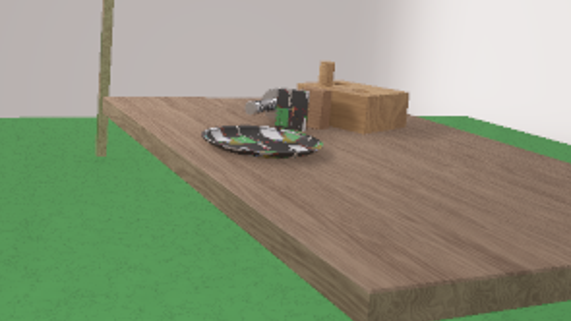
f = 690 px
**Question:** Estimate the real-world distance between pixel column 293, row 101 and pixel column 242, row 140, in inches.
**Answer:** 5

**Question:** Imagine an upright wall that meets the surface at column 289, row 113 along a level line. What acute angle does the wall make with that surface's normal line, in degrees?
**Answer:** 90

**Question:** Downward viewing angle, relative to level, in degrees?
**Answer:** 14

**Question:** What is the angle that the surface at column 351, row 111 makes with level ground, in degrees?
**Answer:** 90

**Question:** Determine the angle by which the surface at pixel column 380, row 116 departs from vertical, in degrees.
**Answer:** 0

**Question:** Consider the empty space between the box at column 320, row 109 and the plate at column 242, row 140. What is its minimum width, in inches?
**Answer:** 4

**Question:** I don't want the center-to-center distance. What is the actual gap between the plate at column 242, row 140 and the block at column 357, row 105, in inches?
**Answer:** 5

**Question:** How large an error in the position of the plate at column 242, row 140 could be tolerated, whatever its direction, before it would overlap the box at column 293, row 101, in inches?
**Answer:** 2

